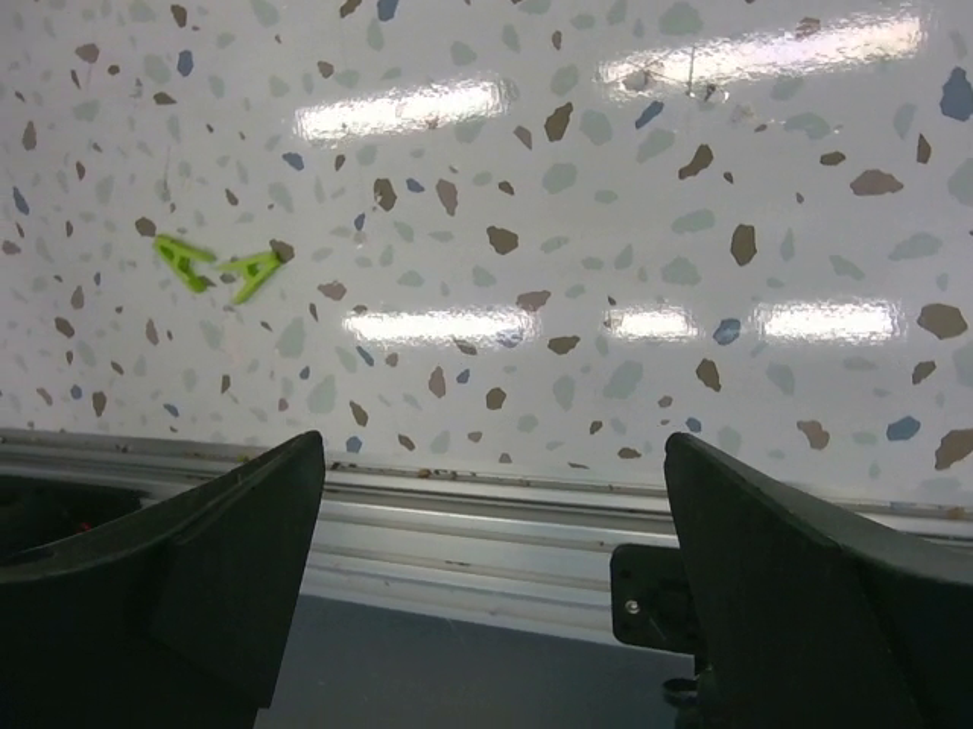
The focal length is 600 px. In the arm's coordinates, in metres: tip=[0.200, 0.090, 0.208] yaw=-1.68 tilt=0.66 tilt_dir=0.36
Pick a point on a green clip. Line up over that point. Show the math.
Green clip: pixel (177, 254)
Spot straight below the gripper: (617, 306)
Error right in the image ~ -0.302 m
Error up in the image ~ 0.020 m
Image right, in the arm's axes = (cos(yaw), sin(yaw)) = (cos(-1.68), sin(-1.68)) = (-0.109, -0.994)
Image up, in the arm's axes = (-sin(yaw), cos(yaw)) = (0.994, -0.109)
Move = error right * image right + error up * image up = -0.302 * (-0.109, -0.994) + 0.020 * (0.994, -0.109) = (0.053, 0.298) m
New position = tip + move = (0.200, 0.090) + (0.053, 0.298) = (0.253, 0.388) m
Length of the move = sqrt(0.053**2 + 0.298**2) = 0.303 m
Lined up before the move (within 0.02 m)? 0.303 >= 0.02, so no
